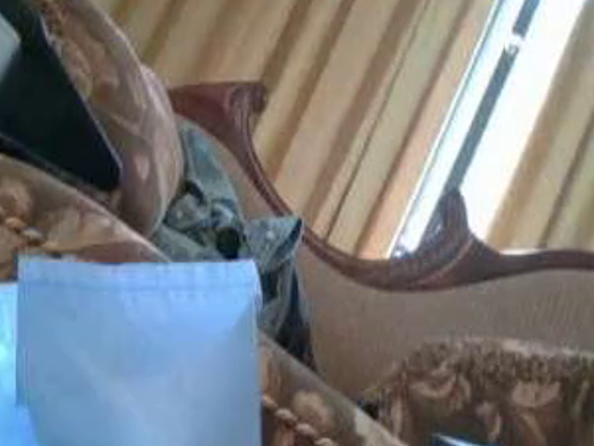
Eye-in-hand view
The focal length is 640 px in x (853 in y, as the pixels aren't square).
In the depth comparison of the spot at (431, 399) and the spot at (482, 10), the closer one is the spot at (431, 399).
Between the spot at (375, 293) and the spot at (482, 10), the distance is 1.1 metres.
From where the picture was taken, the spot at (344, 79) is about 2.4 metres away.
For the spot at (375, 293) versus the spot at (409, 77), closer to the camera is the spot at (375, 293).
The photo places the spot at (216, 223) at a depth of 1.4 metres.
